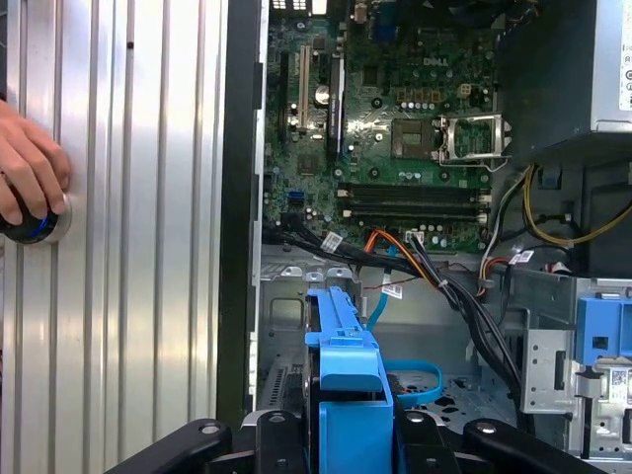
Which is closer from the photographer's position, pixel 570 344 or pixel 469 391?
pixel 570 344

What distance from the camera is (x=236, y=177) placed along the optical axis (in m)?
0.263

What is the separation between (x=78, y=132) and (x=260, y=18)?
0.291 metres

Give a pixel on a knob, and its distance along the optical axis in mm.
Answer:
(35, 225), 402 mm

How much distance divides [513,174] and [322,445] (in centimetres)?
40.6

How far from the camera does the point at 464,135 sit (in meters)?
0.418

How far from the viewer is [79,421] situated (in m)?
0.440

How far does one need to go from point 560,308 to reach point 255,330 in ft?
0.751

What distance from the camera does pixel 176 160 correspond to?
0.439 m

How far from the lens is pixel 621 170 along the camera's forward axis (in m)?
0.373

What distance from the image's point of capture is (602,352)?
268mm

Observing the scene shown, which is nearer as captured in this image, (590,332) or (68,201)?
(590,332)

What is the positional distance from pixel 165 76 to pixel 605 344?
0.483 meters

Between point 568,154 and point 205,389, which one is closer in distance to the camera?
point 568,154

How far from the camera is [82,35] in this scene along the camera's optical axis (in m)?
0.438

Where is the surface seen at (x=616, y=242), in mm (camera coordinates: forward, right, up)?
(372, 291, 0)

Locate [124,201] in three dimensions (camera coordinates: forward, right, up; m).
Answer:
(0.440, -0.214, 0.046)

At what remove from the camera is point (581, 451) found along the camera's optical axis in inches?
11.21
